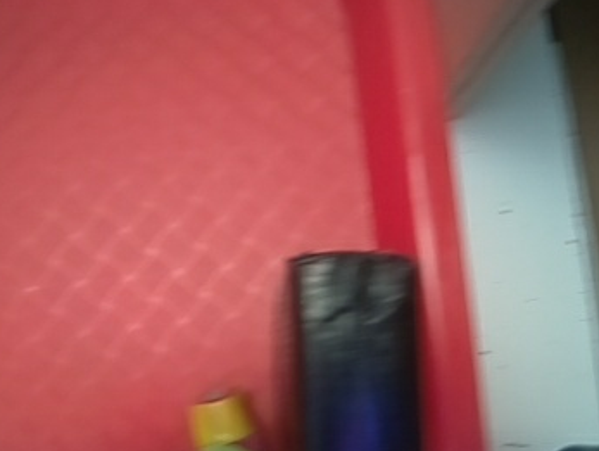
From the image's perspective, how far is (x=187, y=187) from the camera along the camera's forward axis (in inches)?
5.88

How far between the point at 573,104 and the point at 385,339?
4.12 inches

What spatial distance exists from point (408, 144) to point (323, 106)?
3.1 cm

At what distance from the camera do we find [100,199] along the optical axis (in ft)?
0.480

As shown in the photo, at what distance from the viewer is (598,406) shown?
15.3 centimetres

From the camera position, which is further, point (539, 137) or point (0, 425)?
point (539, 137)

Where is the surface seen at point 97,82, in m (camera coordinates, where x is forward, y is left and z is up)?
(0.153, 0.053, 0.038)

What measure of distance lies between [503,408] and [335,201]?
72mm

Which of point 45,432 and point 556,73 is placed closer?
point 45,432

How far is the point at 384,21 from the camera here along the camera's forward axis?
0.144m

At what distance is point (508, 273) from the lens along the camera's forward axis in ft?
0.519

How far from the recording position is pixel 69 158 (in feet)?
0.485

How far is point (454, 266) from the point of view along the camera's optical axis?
0.128m

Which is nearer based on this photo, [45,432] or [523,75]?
[45,432]

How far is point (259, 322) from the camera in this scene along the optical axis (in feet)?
0.471

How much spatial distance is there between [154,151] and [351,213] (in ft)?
0.176

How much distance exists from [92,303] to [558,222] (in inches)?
5.06

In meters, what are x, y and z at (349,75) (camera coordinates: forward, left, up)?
(0.158, -0.013, 0.040)

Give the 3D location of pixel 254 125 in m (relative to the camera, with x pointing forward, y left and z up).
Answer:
(0.155, 0.012, 0.026)

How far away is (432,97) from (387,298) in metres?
0.059

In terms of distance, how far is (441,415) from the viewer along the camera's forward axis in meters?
0.120
